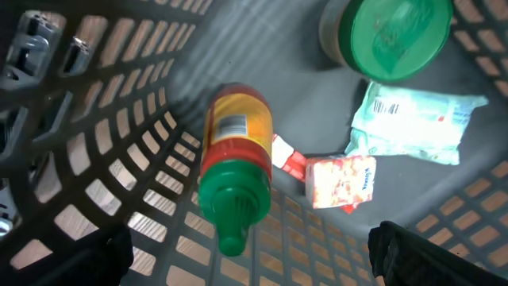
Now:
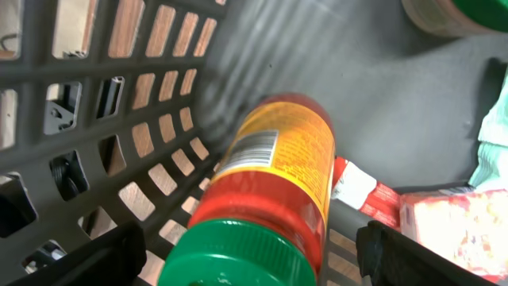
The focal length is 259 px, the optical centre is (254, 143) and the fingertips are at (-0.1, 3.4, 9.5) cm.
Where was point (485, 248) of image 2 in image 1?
[347, 189]
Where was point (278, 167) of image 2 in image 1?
[251, 136]
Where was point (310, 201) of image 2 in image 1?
[268, 155]
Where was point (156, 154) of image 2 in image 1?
[146, 123]
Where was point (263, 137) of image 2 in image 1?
[237, 118]
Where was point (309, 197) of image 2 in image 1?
[267, 153]
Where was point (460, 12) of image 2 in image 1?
[342, 56]
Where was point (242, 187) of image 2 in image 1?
[236, 146]
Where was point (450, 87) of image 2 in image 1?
[339, 93]
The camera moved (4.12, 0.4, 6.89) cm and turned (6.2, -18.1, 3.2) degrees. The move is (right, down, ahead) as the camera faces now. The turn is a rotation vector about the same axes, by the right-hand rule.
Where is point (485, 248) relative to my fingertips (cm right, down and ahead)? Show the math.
Match in image 1: (347, 189)
Lens distortion: small
Without the rotation = (347, 189) rotated by (-6.2, 18.1, -3.2) degrees = (464, 222)
Parallax in y = 222 − 248 = -26 px
Pixels from centre = 222 − 143 = 79 px
Depth = (focal length × move down − pixels from centre × move ahead) / parallax = (259 × 0.4 − 79 × 6.89) / (-26) = (103.6 − 544.31) / (-26) = -440.71 / (-26) = 17.0 cm
Right of the camera ≈ 15.4 cm
Down from the camera ≈ 6.9 cm
From the fingertips = (right, down, depth) − fingertips = (15.4, 6.9, 17.0) − (-0.1, 3.4, 9.5) = (15.5, 3.5, 7.5) cm
Between the fingers? no
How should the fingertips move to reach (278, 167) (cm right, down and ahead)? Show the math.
Match in image 1: (251, 136)
Lens distortion: small
Without the rotation = (251, 136) rotated by (-6.2, 18.1, -3.2) degrees = (336, 162)
Parallax in x = 336 − 278 = 58 px
Pixels from centre = 336 − 254 = 82 px
Depth = (focal length × move right − pixels from centre × move ahead) / parallax = (259 × 4.12 − 82 × 6.89) / 58 = (1067.08 − 564.98) / 58 = 502.1 / 58 = 8.7 cm
Right of the camera = (x − centre x) × depth / focal length = (278 − 254) × 8.7 / 259 = 0.8 cm
Down from the camera = (y − centre y) × depth / focal length = (167 − 143) × 8.7 / 259 = 0.8 cm
From the fingertips = (right, down, depth) − fingertips = (0.8, 0.8, 8.7) − (-0.1, 3.4, 9.5) = (0.9, -2.6, -0.8) cm
Between the fingers? no
